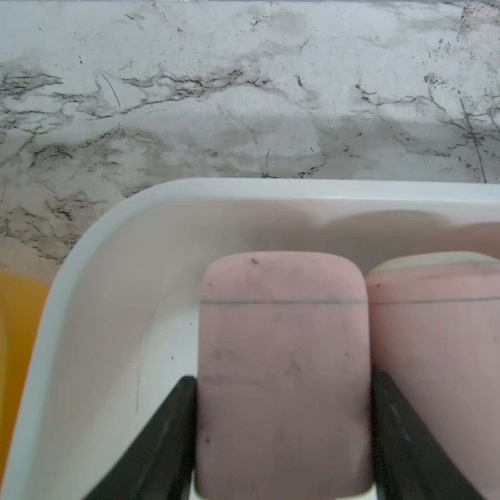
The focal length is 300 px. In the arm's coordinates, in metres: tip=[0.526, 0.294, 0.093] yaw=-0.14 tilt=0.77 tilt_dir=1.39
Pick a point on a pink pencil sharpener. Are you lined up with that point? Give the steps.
Pink pencil sharpener: at (283, 337)
Going straight down, the gripper lands at: (282, 396)
Error right in the picture ~ 0.000 m
Error up in the picture ~ 0.017 m
Picture right, in the arm's axes = (cos(yaw), sin(yaw)) = (cos(-0.14), sin(-0.14)) = (0.990, -0.140)
Picture up, in the arm's axes = (-sin(yaw), cos(yaw)) = (0.140, 0.990)
Move = error right * picture right + error up * picture up = 0.000 * (0.990, -0.140) + 0.017 * (0.140, 0.990) = (0.002, 0.017) m
Goal = tip + move = (0.526, 0.294) + (0.002, 0.017) = (0.528, 0.311) m
Distance to move = sqrt(0.002**2 + 0.017**2) = 0.017 m
Lined up (within 0.02 m)? 0.017 < 0.02, so yes
